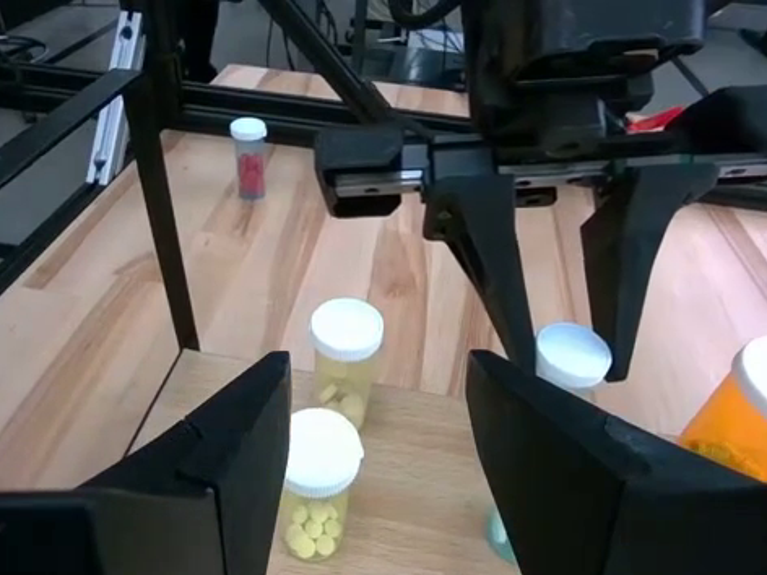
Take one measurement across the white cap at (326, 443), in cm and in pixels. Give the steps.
True size ≈ 2.6 cm
Endpoints: (321, 497), (330, 410)
Size in the image = √((330 − 321)² + (497 − 410)²) = 87 px
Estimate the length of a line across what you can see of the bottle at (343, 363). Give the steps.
True size ≈ 2.1 cm
Endpoints: (316, 363), (374, 363)
Size in the image = 374 − 316 = 58 px
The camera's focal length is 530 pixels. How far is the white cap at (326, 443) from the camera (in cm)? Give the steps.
Depth = focal length × true size / size in the image = 530 × 2.6 / 87 = 15.8 cm
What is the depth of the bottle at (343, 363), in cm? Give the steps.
Depth = focal length × true size / size in the image = 530 × 2.1 / 58 = 19.2 cm
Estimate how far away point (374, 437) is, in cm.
22.7
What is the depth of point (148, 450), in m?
0.07
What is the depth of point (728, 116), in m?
0.18
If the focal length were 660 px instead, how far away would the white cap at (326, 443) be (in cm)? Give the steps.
Depth = focal length × true size / size in the image = 660 × 2.6 / 87 = 19.7 cm
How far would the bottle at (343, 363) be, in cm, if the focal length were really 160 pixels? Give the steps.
Depth = focal length × true size / size in the image = 160 × 2.1 / 58 = 5.8 cm
